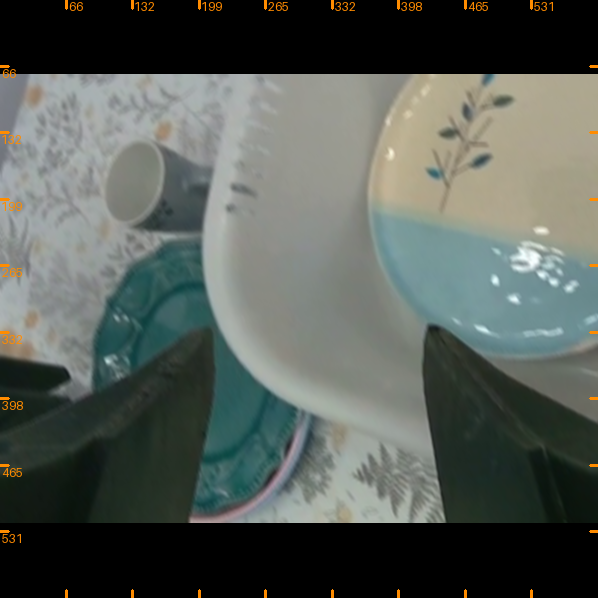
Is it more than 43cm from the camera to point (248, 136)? no
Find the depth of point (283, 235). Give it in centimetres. 33.6cm
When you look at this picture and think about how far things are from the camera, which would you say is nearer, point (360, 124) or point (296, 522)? point (360, 124)
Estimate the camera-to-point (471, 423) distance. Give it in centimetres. 10.2cm
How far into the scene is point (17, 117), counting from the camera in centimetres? 73.5cm
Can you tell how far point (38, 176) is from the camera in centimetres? 69.3cm
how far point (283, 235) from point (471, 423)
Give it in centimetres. 24.5cm
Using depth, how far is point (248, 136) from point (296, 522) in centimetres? 28.4cm
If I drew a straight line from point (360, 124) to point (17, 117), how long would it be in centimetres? 54.2cm
